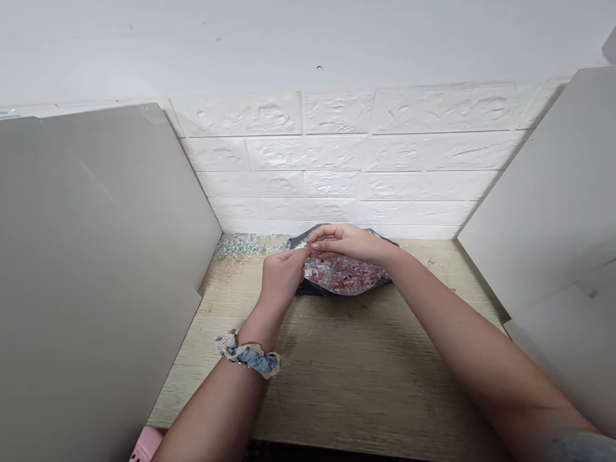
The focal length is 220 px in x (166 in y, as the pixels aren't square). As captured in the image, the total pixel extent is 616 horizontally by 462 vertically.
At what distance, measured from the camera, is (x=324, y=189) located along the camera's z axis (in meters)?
0.43

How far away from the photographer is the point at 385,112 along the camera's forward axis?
0.32m

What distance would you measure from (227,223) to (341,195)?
10.96 inches

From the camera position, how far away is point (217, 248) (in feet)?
1.59

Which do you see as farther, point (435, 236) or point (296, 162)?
point (435, 236)

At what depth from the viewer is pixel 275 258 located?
294 mm

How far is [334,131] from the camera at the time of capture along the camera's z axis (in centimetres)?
34.3

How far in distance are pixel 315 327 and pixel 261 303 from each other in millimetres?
123

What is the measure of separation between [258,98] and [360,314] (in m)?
0.45

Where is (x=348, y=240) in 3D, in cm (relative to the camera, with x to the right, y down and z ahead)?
(5.3, 1.6, 30.3)

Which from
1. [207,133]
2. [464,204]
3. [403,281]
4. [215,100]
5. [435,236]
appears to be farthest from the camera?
[435,236]

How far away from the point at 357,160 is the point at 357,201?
0.350 ft

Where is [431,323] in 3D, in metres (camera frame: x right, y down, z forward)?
(0.137, 0.137, 0.260)

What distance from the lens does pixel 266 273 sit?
0.934 feet

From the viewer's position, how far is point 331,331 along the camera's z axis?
0.33 m

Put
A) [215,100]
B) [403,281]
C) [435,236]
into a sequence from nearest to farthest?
1. [403,281]
2. [215,100]
3. [435,236]

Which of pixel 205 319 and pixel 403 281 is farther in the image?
pixel 205 319

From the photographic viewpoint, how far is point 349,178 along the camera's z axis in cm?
40.8

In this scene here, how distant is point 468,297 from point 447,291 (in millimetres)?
167

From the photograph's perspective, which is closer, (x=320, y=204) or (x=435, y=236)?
(x=320, y=204)

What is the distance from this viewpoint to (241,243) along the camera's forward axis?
1.633ft

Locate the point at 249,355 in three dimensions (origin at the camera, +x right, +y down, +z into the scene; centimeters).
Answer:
(-5.8, 16.3, 22.1)

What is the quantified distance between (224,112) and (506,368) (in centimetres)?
52.4
